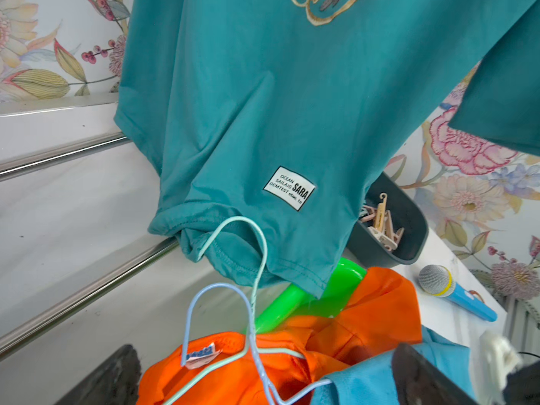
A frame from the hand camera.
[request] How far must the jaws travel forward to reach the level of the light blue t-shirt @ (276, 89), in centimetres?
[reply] 22.1 centimetres
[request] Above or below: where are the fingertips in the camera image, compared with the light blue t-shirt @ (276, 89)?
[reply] below
